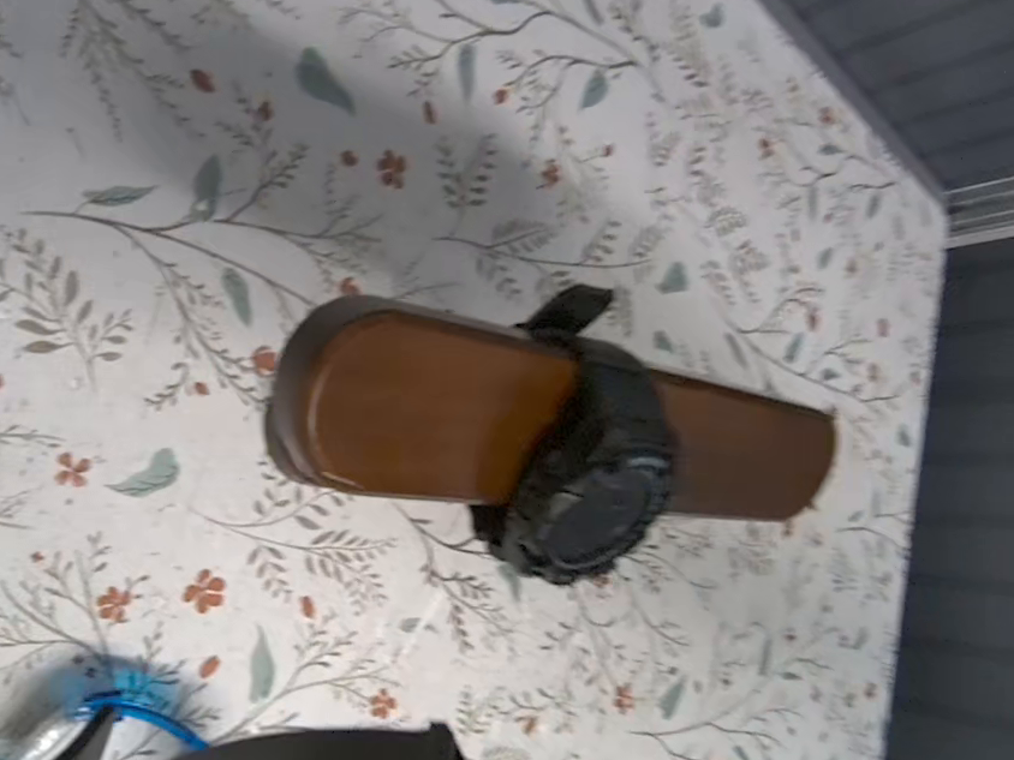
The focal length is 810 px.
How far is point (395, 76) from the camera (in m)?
0.373
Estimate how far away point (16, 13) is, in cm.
27.8
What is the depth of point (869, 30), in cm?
62.1
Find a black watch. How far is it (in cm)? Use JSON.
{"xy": [596, 483], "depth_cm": 21.9}
